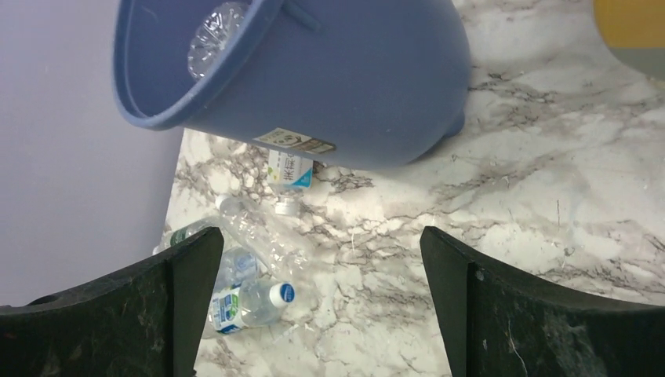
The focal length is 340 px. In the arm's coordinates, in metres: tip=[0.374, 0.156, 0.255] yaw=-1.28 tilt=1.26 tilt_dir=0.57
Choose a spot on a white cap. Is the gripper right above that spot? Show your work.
White cap: pixel (282, 292)
Spot straight below the gripper: (487, 260)
Gap right in the picture ≈ -0.246 m
Gap up in the picture ≈ -0.030 m
Picture right, in the arm's axes = (cos(yaw), sin(yaw)) = (cos(-1.28), sin(-1.28)) = (0.287, -0.958)
Picture up, in the arm's axes = (-sin(yaw), cos(yaw)) = (0.958, 0.287)
Move = gap right × picture right + gap up × picture up = -0.246 × (0.287, -0.958) + (-0.030) × (0.958, 0.287) = (-0.099, 0.227) m
Goal = tip + move = (0.374, 0.156) + (-0.099, 0.227) = (0.275, 0.383) m
Length of the move = √((-0.099)² + 0.227²) = 0.248 m
Lined up (within 0.02 m)? 0.248 ≥ 0.02, so no
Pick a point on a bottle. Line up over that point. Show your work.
Bottle: pixel (248, 305)
Spot straight below the gripper: (487, 260)
Gap right in the picture ≈ -0.292 m
Gap up in the picture ≈ -0.046 m
Picture right, in the arm's axes = (cos(yaw), sin(yaw)) = (cos(-1.28), sin(-1.28)) = (0.287, -0.958)
Picture up, in the arm's axes = (-sin(yaw), cos(yaw)) = (0.958, 0.287)
Move = gap right × picture right + gap up × picture up = -0.292 × (0.287, -0.958) + (-0.046) × (0.958, 0.287) = (-0.128, 0.267) m
Goal = tip + move = (0.374, 0.156) + (-0.128, 0.267) = (0.246, 0.423) m
Length of the move = √((-0.128)² + 0.267²) = 0.296 m
Lined up before the move (within 0.02 m)? 0.296 ≥ 0.02, so no
